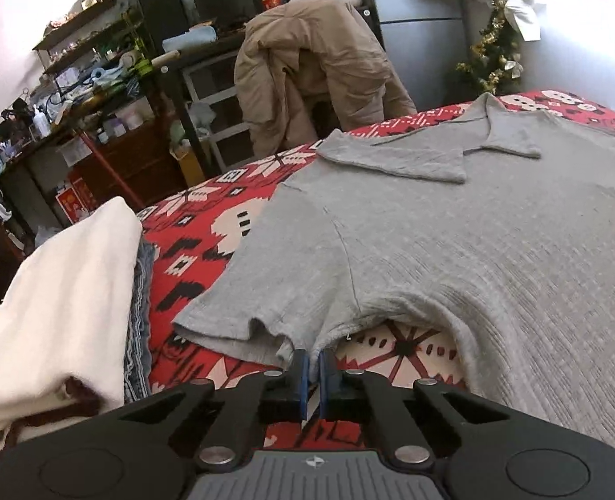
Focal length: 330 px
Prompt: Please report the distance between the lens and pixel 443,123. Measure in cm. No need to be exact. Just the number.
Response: 38

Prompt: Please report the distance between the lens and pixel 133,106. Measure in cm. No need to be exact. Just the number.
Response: 137

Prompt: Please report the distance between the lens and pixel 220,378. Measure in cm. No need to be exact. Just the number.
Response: 18

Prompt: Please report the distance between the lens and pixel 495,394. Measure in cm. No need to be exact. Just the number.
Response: 13

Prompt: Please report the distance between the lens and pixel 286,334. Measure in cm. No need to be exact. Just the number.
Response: 18

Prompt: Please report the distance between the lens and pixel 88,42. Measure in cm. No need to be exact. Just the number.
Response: 123

